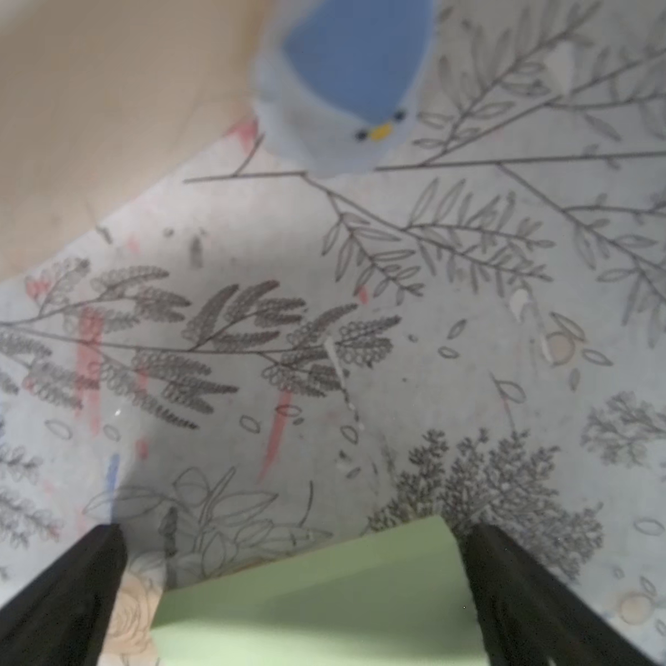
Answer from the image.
Seen from the camera, does the small toy have to move closer or farther to get over to the green sticky note?
A) closer
B) farther
B)
Seen in this image, does the gripper lie right or left of the green sticky note?
A) right
B) left
B)
To get to the green sticky note, does the small toy need to travel up or down in the frame?
A) up
B) down
B)
